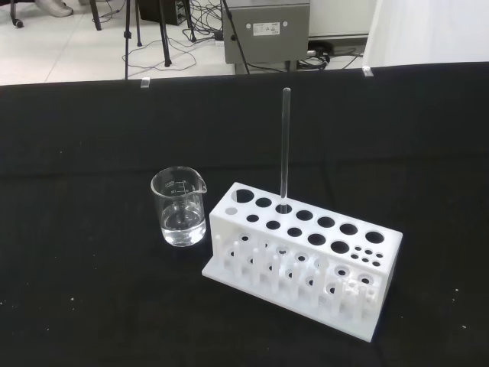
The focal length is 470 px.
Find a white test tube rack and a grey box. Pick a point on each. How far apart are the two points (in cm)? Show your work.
White test tube rack: pixel (302, 256), depth: about 55.8 cm
Grey box: pixel (267, 29), depth: about 245.4 cm
Difference in the image plane: about 90.0 cm
Depth difference = 245.4 - 55.8 = 189.6 cm
Total distance = sqrt(difference in the image plane^2 + depth difference^2) = sqrt(90.0^2 + 189.6^2) = 209.9 cm
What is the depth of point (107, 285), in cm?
62.4
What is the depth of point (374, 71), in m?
1.07
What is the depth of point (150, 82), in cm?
105.5
